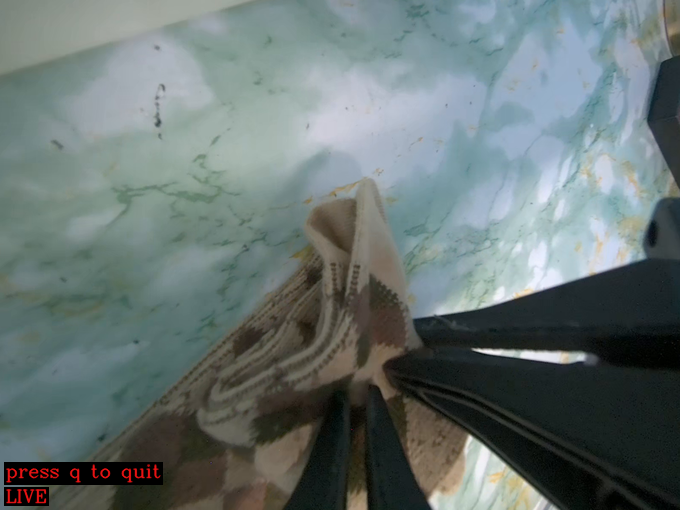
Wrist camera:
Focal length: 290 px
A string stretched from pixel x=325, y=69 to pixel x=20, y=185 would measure 95 mm.
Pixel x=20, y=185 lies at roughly 75 mm from the camera.
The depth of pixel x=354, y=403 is 86 mm.
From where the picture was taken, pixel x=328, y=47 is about 105 mm away.
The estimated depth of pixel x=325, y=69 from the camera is 106 mm.
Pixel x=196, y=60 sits 88 mm from the camera.
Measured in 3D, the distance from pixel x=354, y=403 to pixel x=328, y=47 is 117 mm.
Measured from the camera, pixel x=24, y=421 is 81 mm away.
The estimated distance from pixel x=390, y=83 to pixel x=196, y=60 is 74 mm.
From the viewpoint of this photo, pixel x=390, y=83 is 119 mm away.
